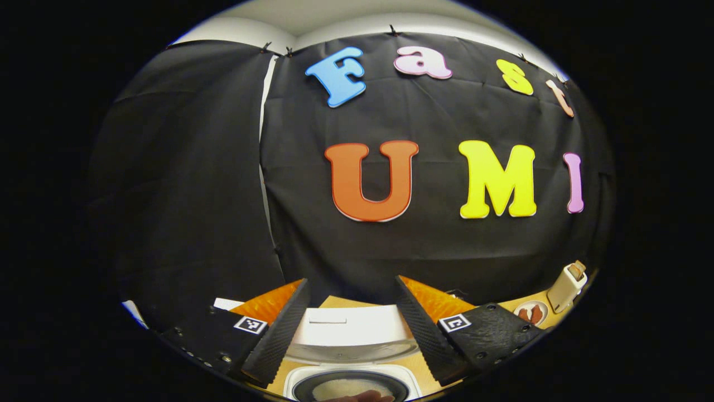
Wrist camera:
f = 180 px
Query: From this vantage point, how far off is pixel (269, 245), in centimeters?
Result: Its depth is about 68.2 cm.
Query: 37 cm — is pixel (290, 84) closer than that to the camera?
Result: no
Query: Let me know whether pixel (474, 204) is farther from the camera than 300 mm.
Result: yes
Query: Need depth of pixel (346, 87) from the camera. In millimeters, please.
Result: Estimated at 565 mm.
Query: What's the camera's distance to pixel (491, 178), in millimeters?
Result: The depth is 473 mm.
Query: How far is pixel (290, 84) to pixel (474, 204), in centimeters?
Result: My estimate is 95.8 cm.
